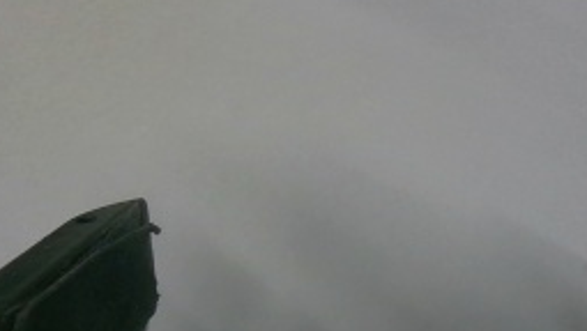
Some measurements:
Does the spot at pixel column 187, row 88 or the spot at pixel column 300, row 237 sit farther from the camera? Tell me briefly. Answer: The spot at pixel column 187, row 88 is the farther one.
Does the spot at pixel column 339, row 162 or the spot at pixel column 431, row 60 sit farther from the camera? Tell me briefly. Answer: The spot at pixel column 431, row 60 is the farther one.
Tell me how far it is between the spot at pixel column 300, row 237 and the spot at pixel column 431, row 60. I need it in centimeters. Tell me briefly. Answer: 9.0 cm
Distance of the spot at pixel column 242, row 152 from the lens (centimeters)? Tell me briefly. Answer: That's 16.8 cm.
Depth of the spot at pixel column 123, row 122 from the viewer (centimeters)? Tell me briefly. Answer: About 17.9 cm.
What's the depth of the spot at pixel column 67, row 152 in this frame (centimeters)? Tell me briefly. Answer: Roughly 17.3 cm.
